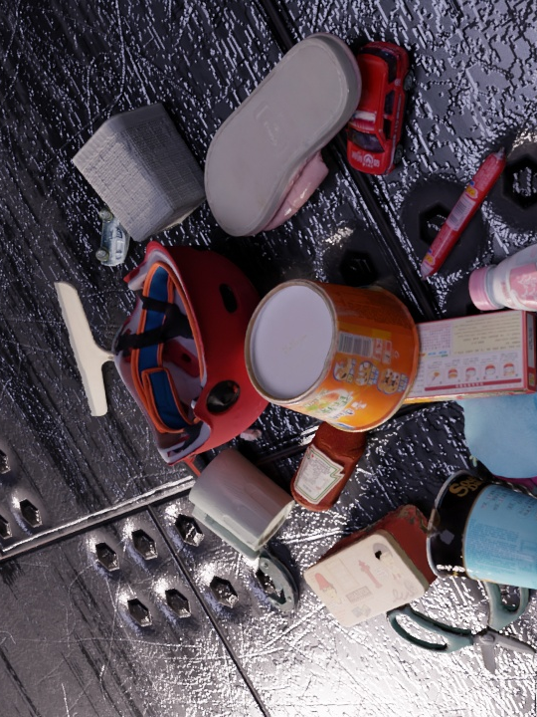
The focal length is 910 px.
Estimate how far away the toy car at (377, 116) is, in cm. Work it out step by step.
Edge pixels: (385, 41), (367, 174)
True span ≈ 12.3 cm
Span in pixels = √((385 - 367)² + (174 - 41)²) = 134 px
Distance from the camera = focal length · true span / span in pixels = 910 · 12.3 / 134 = 83.5 cm
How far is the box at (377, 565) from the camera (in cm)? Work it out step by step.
Edge pixels: (307, 584), (427, 517)
True span ≈ 15.6 cm
Span in pixels = √((427 - 307)² + (584 - 517)²) = 137 px
Distance from the camera = focal length · true span / span in pixels = 910 · 15.6 / 137 = 103.6 cm
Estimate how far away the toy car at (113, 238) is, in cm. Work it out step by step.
Edge pixels: (108, 209), (104, 265)
True span ≈ 6.7 cm
Span in pixels = √((108 - 104)² + (265 - 209)²) = 56 px
Distance from the camera = focal length · true span / span in pixels = 910 · 6.7 / 56 = 108.9 cm
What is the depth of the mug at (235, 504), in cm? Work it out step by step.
Edge pixels: (201, 472), (276, 532)
True span ≈ 11.8 cm
Span in pixels = √((276 - 201)² + (532 - 472)²) = 96 px
Distance from the camera = focal length · true span / span in pixels = 910 · 11.8 / 96 = 111.9 cm
